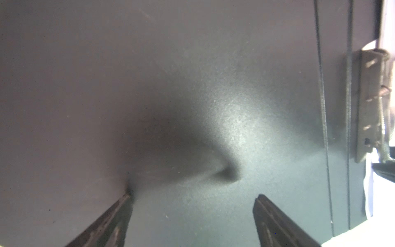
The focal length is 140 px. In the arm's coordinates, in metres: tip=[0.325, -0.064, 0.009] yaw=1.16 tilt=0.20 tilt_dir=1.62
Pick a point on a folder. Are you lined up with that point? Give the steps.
Folder: at (192, 85)
Where the gripper would land: (190, 194)
Offset right in the picture ≈ 0.002 m
Offset up in the picture ≈ 0.072 m
Picture right, in the arm's axes = (cos(yaw), sin(yaw)) = (cos(1.16), sin(1.16)) = (0.399, 0.917)
Picture up, in the arm's axes = (-sin(yaw), cos(yaw)) = (-0.917, 0.399)
Move = offset right × picture right + offset up × picture up = 0.002 × (0.399, 0.917) + 0.072 × (-0.917, 0.399) = (-0.065, 0.031) m
Target = tip + move = (0.325, -0.064) + (-0.065, 0.031) = (0.260, -0.033) m
Length of the move = √((-0.065)² + 0.031²) = 0.072 m
Lined up (within 0.02 m)? 0.072 ≥ 0.02, so no
